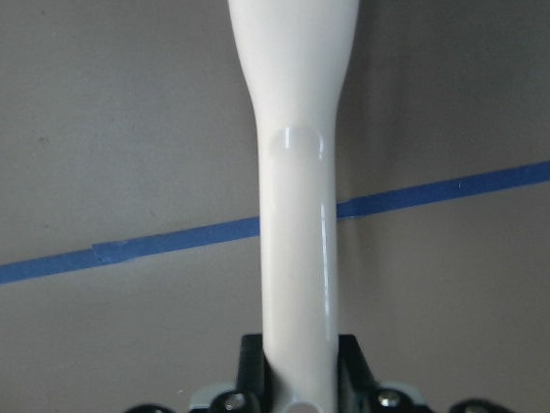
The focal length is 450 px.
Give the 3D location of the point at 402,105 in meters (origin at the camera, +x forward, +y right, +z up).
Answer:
(0.194, 0.055, 0.043)

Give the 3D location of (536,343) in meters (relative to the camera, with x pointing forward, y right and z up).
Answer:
(0.246, 0.141, -0.073)

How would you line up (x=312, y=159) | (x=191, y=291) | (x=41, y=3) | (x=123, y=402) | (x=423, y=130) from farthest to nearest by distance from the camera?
(x=123, y=402) → (x=191, y=291) → (x=423, y=130) → (x=41, y=3) → (x=312, y=159)

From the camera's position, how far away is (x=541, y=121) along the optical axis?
0.20 metres

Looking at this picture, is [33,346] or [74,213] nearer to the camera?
[74,213]

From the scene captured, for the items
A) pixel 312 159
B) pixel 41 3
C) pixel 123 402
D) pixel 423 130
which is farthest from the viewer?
pixel 123 402

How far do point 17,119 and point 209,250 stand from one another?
100mm

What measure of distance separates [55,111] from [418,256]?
178mm

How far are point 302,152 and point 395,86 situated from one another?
81 millimetres

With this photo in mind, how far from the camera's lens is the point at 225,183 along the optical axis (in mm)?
203

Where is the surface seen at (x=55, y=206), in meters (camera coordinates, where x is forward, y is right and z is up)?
(0.203, -0.099, 0.000)

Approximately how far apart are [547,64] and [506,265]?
97 millimetres

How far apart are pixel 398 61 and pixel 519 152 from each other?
71 millimetres

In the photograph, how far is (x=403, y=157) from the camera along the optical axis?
0.20 meters

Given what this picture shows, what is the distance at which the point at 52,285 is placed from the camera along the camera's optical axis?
218 millimetres

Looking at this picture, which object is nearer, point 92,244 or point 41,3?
point 41,3

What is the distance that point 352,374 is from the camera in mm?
131

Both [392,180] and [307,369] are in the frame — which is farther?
[392,180]

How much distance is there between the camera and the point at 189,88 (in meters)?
0.19

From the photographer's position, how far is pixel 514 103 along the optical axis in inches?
7.71

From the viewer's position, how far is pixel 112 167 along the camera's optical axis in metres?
0.20

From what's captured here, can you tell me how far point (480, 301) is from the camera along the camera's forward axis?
0.23 metres

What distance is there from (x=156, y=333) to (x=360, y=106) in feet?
0.49
